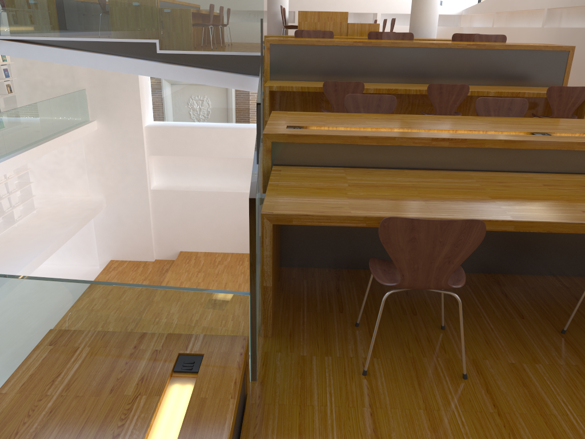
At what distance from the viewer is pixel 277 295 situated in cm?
267

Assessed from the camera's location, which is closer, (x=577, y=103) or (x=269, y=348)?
(x=269, y=348)

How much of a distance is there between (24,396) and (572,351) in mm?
2186

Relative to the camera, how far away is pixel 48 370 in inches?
67.1

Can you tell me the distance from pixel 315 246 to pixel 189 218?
10999mm

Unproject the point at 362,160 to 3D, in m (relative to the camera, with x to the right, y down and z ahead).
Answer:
(0.39, -0.33, 2.80)

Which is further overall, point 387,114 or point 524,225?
point 387,114

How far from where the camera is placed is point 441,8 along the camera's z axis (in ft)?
37.8

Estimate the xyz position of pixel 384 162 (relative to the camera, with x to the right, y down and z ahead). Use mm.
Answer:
(510, -314, 2798)

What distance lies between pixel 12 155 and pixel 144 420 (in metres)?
9.08

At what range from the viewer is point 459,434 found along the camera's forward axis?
5.84 feet

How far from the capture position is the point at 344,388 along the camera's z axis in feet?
6.54

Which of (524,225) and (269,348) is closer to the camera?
(524,225)

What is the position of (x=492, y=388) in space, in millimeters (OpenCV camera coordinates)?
(792, 672, 2009)

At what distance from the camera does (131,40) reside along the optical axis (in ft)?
25.3

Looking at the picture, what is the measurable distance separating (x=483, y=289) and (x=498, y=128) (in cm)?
97

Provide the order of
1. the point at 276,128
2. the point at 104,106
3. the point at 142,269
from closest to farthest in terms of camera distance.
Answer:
the point at 276,128
the point at 104,106
the point at 142,269

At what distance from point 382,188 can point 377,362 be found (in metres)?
0.82

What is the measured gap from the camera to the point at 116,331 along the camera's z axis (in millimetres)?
1927

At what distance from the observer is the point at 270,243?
7.03 feet

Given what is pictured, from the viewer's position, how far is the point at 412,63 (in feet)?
17.4

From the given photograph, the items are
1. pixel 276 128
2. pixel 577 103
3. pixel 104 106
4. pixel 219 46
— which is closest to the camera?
pixel 276 128

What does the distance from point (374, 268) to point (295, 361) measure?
0.52 metres
